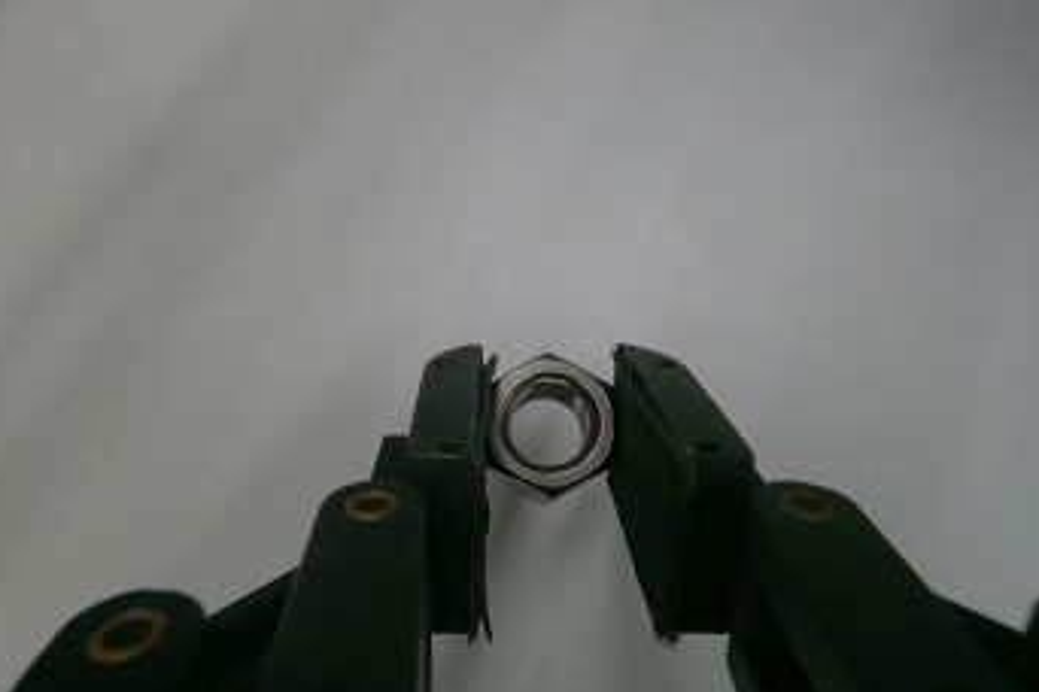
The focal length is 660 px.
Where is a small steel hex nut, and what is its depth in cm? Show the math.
Location: (545, 377)
Opposite edges: (502, 377), (595, 470)
Size in pixels = √((595 − 502)² + (470 − 377)²) = 132 px
True size ≈ 1.9 cm
Distance = focal length × true size / size in pixels = 660 × 1.9 / 132 = 9.5 cm
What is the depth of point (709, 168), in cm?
14.4
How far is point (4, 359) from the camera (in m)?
0.133
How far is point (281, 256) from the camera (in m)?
0.139
